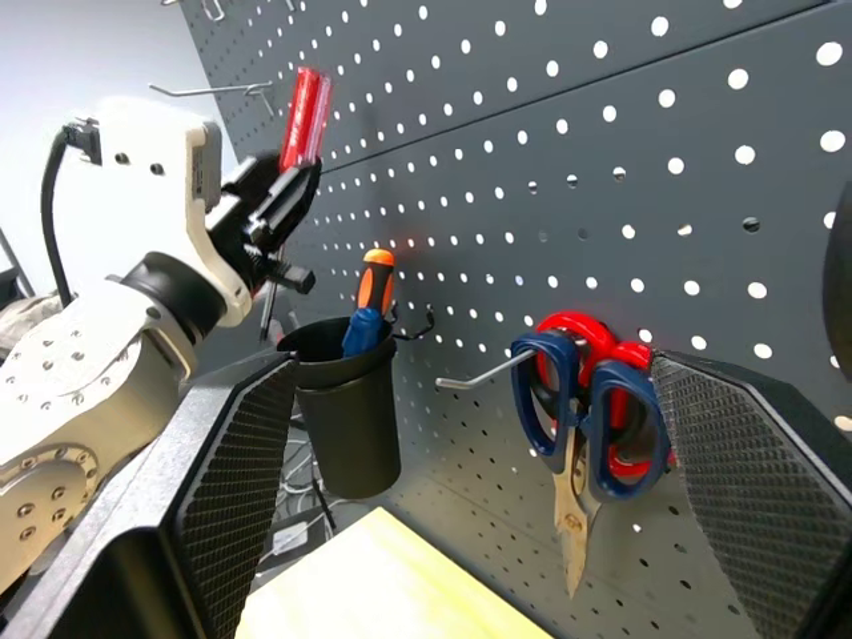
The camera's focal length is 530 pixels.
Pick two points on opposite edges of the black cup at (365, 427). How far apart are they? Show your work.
Real span ≈ 12.5 cm
Edge pixels: (328, 319), (387, 489)
Apparent span = √((387 - 328)² + (489 - 319)²) = 180 px
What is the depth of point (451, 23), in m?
0.250
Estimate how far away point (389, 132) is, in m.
0.321
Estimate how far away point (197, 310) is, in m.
0.242
